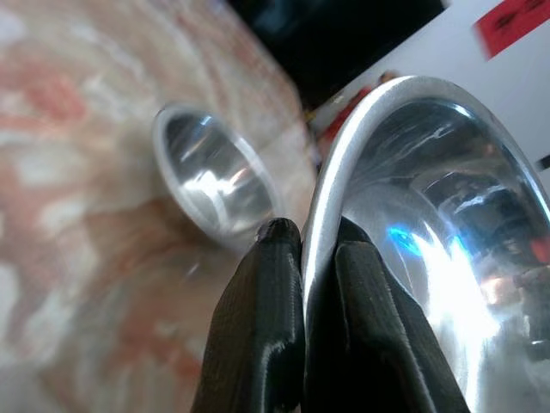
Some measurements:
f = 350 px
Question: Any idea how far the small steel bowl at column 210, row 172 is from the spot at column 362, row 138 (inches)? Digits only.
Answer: 8.0

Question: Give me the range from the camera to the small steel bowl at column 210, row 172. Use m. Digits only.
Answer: 0.280

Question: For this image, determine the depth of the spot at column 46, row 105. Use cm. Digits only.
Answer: 21.8

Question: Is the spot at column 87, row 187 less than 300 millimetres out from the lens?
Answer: yep

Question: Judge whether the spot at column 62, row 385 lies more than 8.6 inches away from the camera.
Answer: nope

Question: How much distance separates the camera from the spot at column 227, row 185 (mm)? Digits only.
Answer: 287

